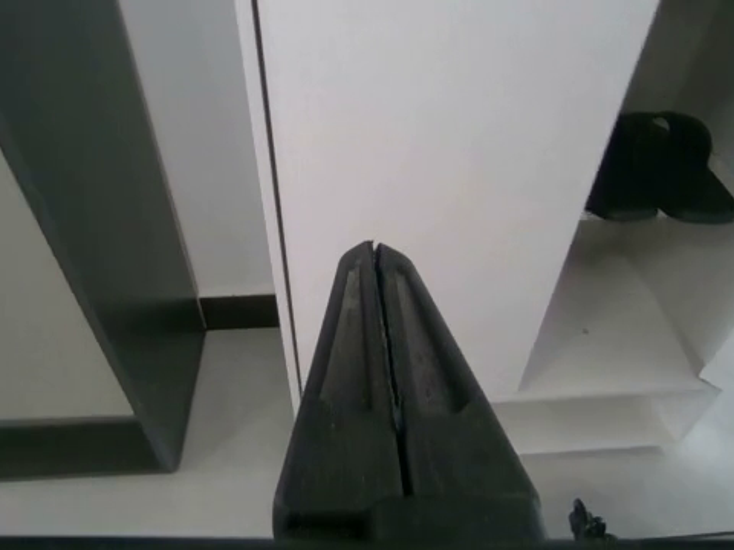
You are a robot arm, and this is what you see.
<question>Please report the distance between the lens and pixel (32, 310). In centimetres, please. Leave out the unit.</question>
<answer>45.6</answer>
<question>Tell me if pixel (378, 170) is nearer to the camera than 70 cm. Yes or no?</question>
<answer>yes</answer>
<question>Out of pixel (717, 452) and pixel (42, 301), which one is the farther away?</question>
<answer>pixel (717, 452)</answer>
<question>Give me the range from the camera to pixel (280, 365). In centimetres, please. Leave out the unit.</question>
<answer>80.7</answer>
<question>distance from camera to pixel (243, 527) in centimetres? Leave out the unit.</question>
<answer>62.0</answer>
<question>Depth estimate for pixel (635, 297), please. In centimetres, please. Leave out the unit.</question>
<answer>73.6</answer>
<question>Straight-line distance, pixel (717, 452) to pixel (42, 301) in centimetres? Leave out the unit.</question>
<answer>87.5</answer>
